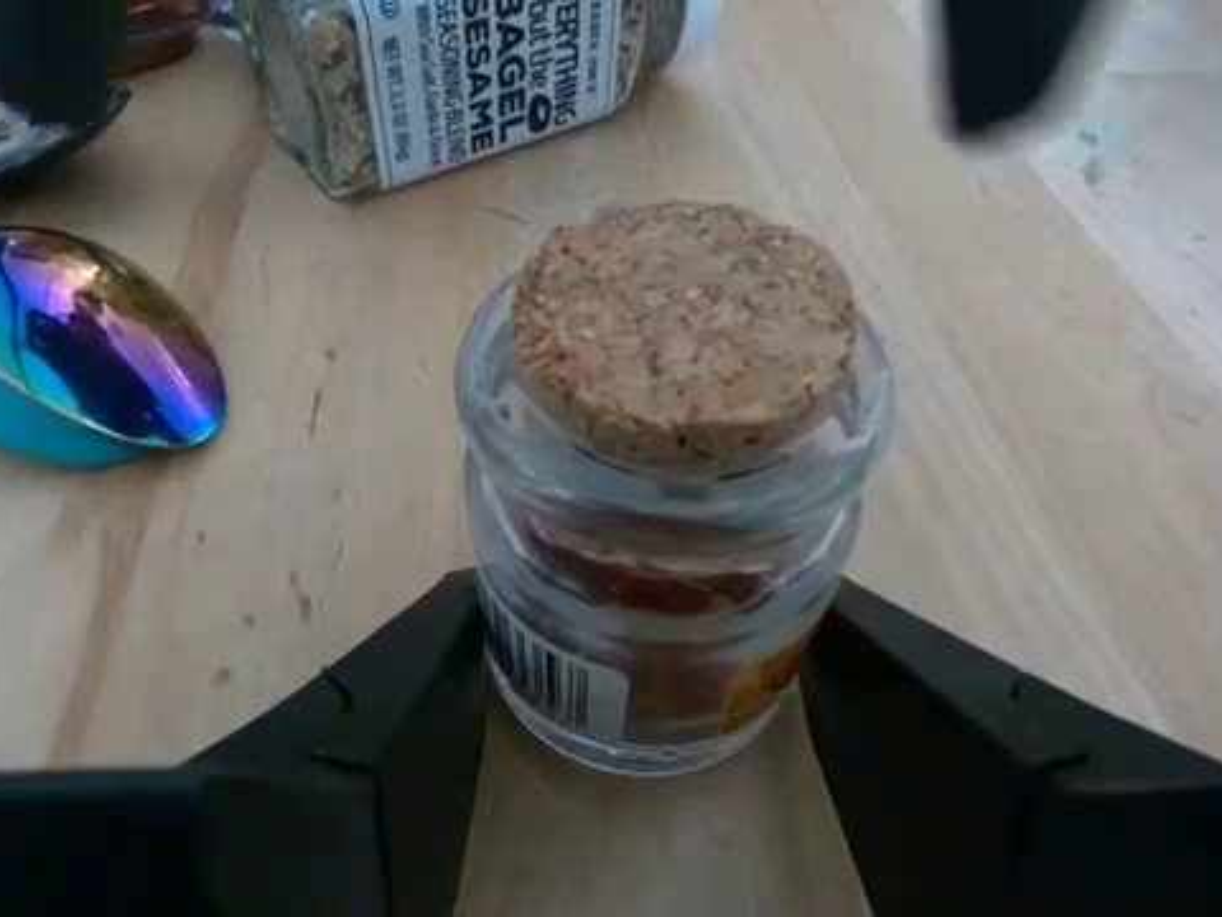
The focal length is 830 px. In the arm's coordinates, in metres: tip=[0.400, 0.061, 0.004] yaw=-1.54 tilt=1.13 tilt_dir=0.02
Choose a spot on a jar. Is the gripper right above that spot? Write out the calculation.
Jar: pixel (665, 536)
Where the gripper would land: (637, 600)
Error right in the picture ≈ -0.002 m
Error up in the picture ≈ -0.018 m (measured parallel to the ground, though from here the point appears above the landing spot)
Picture right, in the arm's axes = (cos(yaw), sin(yaw)) = (cos(-1.54), sin(-1.54)) = (0.031, -1.000)
Picture up, in the arm's axes = (-sin(yaw), cos(yaw)) = (1.000, 0.031)
Move = error right · picture right + error up · picture up = -0.002 · (0.031, -1.000) + (-0.018) · (1.000, 0.031) = (-0.018, 0.001) m
New position = tip + move = (0.400, 0.061) + (-0.018, 0.001) = (0.382, 0.062) m
Distance to move = √((-0.018)² + 0.001²) = 0.018 m
Lined up (within 0.02 m)? 0.018 < 0.02, so yes
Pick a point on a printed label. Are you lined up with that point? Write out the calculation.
Printed label: pixel (490, 72)
Where the gripper would land: (637, 600)
Error right in the picture ≈ -0.025 m
Error up in the picture ≈ 0.118 m
Picture right, in the arm's axes = (cos(yaw), sin(yaw)) = (cos(-1.54), sin(-1.54)) = (0.031, -1.000)
Picture up, in the arm's axes = (-sin(yaw), cos(yaw)) = (1.000, 0.031)
Move = error right · picture right + error up · picture up = -0.025 · (0.031, -1.000) + 0.118 · (1.000, 0.031) = (0.117, 0.029) m
New position = tip + move = (0.400, 0.061) + (0.117, 0.029) = (0.517, 0.090) m
Distance to move = √(0.117² + 0.029²) = 0.121 m
Lined up (within 0.02 m)? 0.121 ≥ 0.02, so no
